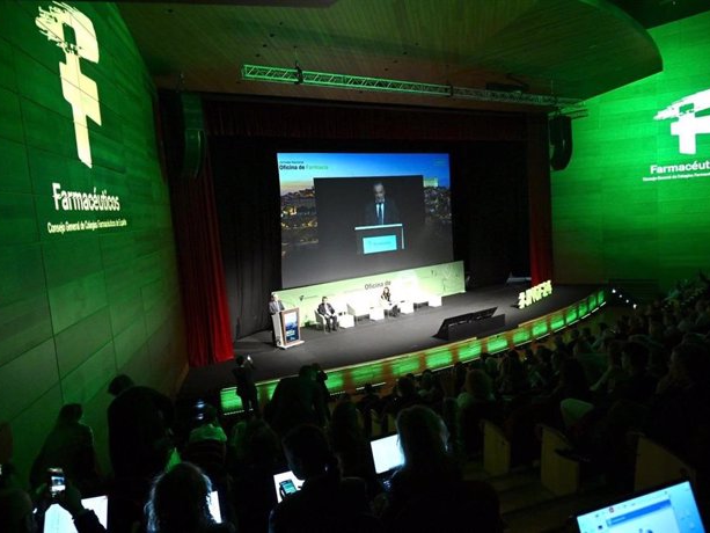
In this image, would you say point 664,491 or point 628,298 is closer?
point 664,491

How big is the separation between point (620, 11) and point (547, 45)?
107cm

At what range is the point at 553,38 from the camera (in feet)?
23.6

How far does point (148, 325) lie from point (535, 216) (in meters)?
10.6

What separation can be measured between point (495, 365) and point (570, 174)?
9103 millimetres

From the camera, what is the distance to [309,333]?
9874mm

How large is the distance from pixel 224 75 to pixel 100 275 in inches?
174

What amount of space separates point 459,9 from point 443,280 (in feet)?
25.0

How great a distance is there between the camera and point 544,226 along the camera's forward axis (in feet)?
43.8

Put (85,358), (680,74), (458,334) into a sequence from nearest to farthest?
(85,358)
(458,334)
(680,74)

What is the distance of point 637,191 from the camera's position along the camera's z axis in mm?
11959

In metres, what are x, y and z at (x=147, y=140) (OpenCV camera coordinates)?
(-2.66, -1.62, 6.47)

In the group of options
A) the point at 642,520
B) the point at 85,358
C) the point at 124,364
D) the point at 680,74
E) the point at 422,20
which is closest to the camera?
the point at 642,520

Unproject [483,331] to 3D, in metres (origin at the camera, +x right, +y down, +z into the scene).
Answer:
(2.33, 1.18, 8.96)

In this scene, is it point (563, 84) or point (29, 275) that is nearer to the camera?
point (29, 275)

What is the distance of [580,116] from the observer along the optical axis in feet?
40.6

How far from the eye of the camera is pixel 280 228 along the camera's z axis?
10114 millimetres

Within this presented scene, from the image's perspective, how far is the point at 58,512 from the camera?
1.86 meters

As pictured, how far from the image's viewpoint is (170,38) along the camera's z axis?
231 inches

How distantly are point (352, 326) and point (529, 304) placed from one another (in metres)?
4.12

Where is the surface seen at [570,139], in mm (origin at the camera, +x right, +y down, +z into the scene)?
(4803, -2826, 10997)

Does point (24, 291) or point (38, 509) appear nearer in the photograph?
point (38, 509)

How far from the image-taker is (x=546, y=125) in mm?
13000
